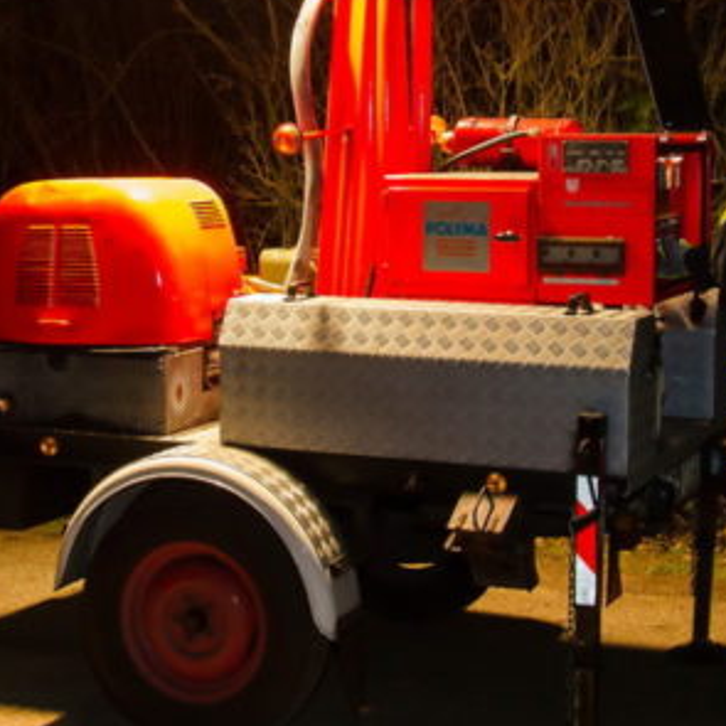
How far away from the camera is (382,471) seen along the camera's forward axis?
5436 mm

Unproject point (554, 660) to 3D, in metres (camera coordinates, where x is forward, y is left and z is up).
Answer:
(6.55, -0.68, -1.05)

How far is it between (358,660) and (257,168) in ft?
15.7

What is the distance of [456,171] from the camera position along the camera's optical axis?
624 cm

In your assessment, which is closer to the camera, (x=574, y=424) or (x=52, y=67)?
(x=574, y=424)

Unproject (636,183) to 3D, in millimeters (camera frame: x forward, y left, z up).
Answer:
(5385, -806, 531)

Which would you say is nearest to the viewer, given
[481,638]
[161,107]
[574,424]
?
[574,424]

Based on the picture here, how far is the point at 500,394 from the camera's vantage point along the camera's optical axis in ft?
17.0

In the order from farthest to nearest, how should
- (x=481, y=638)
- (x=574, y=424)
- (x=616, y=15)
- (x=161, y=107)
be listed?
(x=161, y=107) > (x=616, y=15) > (x=481, y=638) > (x=574, y=424)

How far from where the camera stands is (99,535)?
562cm

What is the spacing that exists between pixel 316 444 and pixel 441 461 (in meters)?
0.39

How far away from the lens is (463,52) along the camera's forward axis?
380 inches

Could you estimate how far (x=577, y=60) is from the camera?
8.62 metres

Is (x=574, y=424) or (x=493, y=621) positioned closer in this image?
(x=574, y=424)

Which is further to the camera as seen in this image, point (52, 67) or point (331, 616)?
point (52, 67)

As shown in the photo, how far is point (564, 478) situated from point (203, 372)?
1.41 m

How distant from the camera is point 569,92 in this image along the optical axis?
28.9 feet

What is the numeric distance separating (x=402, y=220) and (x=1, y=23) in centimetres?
1098

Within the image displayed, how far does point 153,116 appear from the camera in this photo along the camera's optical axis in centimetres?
1543

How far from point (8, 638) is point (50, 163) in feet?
28.0

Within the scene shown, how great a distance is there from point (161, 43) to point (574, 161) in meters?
11.3

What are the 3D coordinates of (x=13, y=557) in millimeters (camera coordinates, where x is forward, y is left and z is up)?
(8074, 1540, -855)

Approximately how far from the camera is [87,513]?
18.2ft
